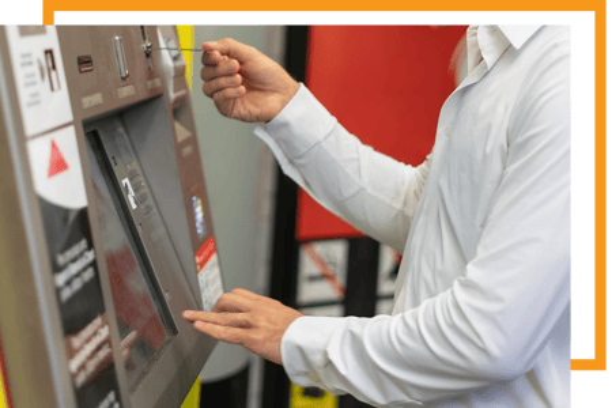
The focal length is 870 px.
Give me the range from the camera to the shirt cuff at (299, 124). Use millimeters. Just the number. 1340
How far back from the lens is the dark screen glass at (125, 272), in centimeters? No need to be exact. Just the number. 113
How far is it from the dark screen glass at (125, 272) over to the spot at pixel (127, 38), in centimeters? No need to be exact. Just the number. 30
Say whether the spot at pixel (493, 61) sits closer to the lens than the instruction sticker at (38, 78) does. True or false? false
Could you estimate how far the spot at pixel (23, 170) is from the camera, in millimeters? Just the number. 873
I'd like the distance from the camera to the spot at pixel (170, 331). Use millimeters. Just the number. 1199
